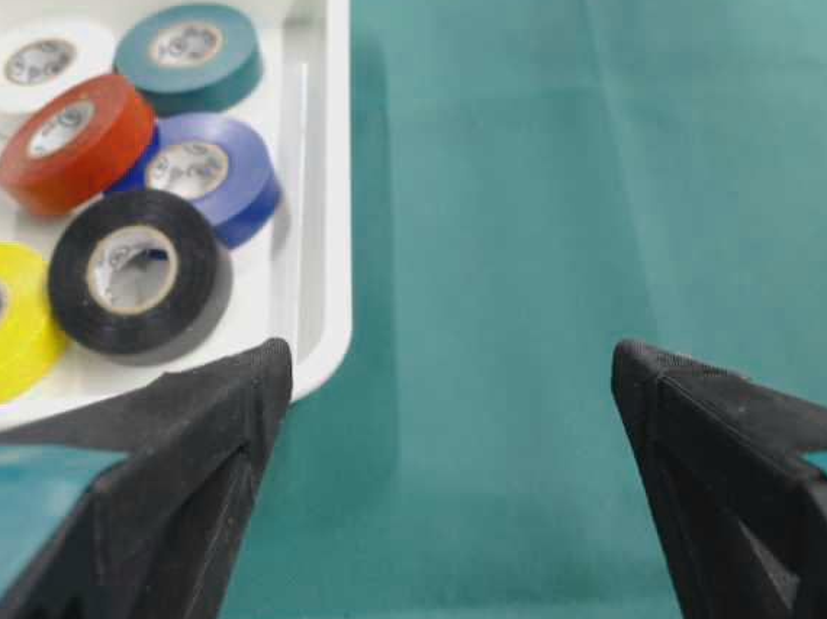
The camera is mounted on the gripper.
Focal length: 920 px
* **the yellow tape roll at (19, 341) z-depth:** 36.2 centimeters.
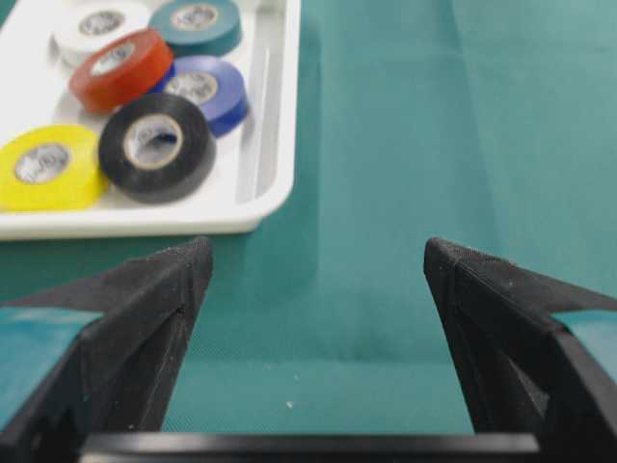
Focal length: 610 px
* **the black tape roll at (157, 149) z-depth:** 41.3 centimeters.
